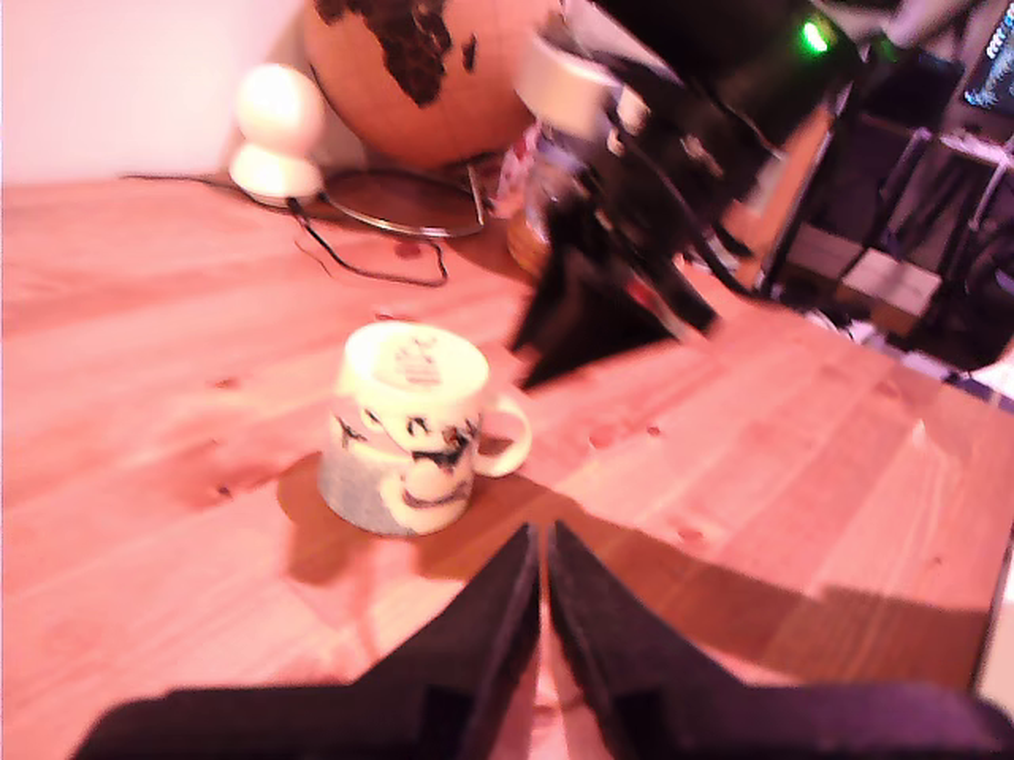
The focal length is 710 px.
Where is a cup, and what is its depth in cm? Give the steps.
Location: (403, 459)
Edges: (409, 534), (450, 332)
Size in pixels = sqrt((450 - 409)^2 + (534 - 332)^2) = 206 px
True size ≈ 10.8 cm
Distance = focal length * true size / size in pixels = 710 * 10.8 / 206 = 37.2 cm
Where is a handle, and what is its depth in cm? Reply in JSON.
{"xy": [498, 466], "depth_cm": 41.9}
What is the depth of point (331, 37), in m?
0.622
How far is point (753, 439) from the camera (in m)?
0.533
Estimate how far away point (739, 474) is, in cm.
48.7
